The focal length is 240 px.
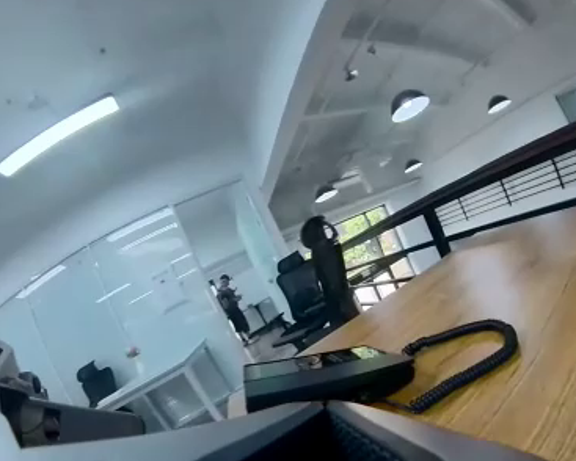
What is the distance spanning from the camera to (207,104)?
300.1cm

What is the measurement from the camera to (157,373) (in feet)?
4.918

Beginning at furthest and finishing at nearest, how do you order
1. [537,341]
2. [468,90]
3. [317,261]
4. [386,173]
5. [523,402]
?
[386,173], [468,90], [317,261], [537,341], [523,402]

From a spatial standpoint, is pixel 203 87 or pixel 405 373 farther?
pixel 203 87

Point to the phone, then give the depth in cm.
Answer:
[328,377], 20.9 cm

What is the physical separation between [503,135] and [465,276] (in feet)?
18.757

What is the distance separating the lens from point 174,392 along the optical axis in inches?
86.37

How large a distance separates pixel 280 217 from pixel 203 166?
97.71 inches

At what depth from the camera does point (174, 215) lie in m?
2.837

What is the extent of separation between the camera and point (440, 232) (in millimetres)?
1042

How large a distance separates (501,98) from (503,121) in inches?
33.13

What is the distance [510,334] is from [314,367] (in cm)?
23.2

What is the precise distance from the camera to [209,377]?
231.0 cm

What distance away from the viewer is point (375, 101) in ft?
14.226

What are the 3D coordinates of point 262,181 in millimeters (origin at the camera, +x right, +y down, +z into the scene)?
(-316, -620, 3053)

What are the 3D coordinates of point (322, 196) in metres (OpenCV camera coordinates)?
(0.706, -0.715, 4.995)

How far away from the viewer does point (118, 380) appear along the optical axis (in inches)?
82.67

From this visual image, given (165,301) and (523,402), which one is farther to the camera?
(165,301)
